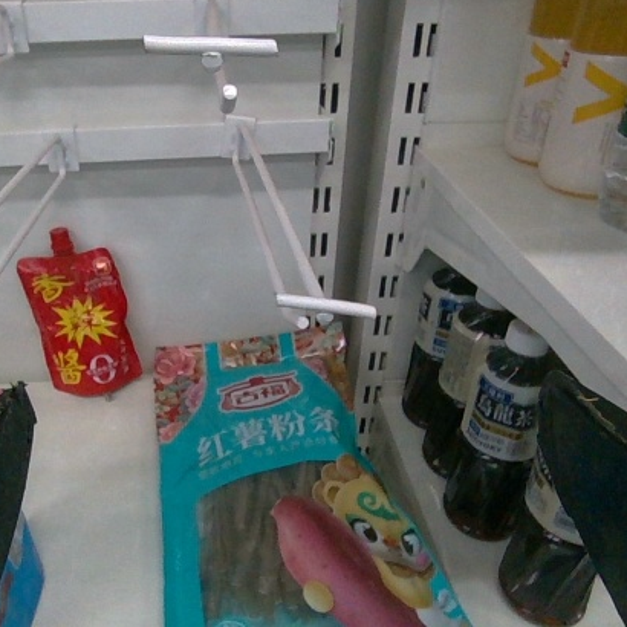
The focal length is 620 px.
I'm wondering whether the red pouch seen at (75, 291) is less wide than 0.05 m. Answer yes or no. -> No.
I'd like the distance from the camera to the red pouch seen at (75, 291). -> The red pouch seen at (75, 291) sits about 59 cm away.
